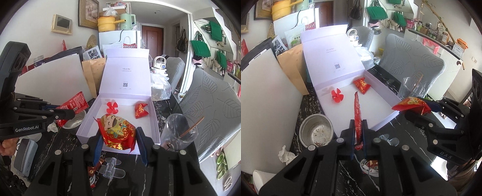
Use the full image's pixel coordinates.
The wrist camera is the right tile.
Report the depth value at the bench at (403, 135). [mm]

253 mm

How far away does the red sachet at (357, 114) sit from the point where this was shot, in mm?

109 mm

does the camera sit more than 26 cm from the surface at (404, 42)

Yes

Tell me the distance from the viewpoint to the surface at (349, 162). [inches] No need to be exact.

8 in

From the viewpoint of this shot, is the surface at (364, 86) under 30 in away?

Yes

